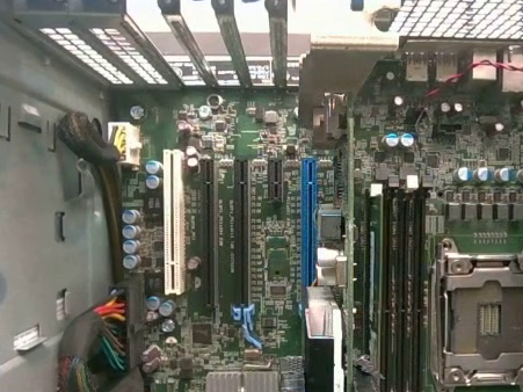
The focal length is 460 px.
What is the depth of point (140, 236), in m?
0.281
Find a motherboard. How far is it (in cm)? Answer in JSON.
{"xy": [271, 273], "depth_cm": 28.6}
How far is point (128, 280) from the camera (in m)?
0.272
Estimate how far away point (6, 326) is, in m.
0.179
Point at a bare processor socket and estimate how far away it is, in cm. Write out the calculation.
Position in the image: (486, 319)
Edge pixels: (489, 254), (489, 384)
Size in pixels = 384 − 254 = 130 px
Actual size ≈ 8.3 cm
Depth = focal length × actual size ÷ size in pixels = 460 × 8.3 ÷ 130 = 29.4 cm
